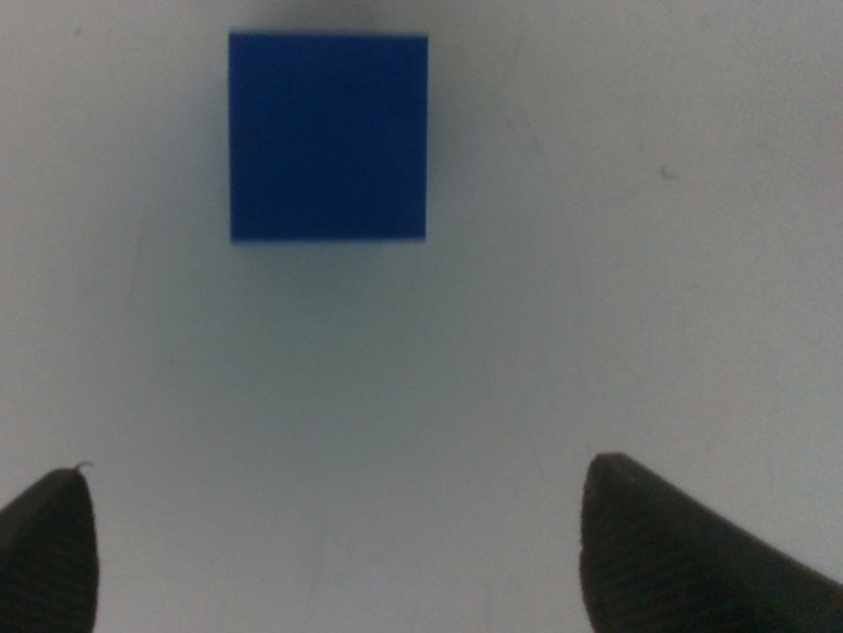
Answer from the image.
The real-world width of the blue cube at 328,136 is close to 5.0 centimeters.
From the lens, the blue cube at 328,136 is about 19.9 centimeters away.
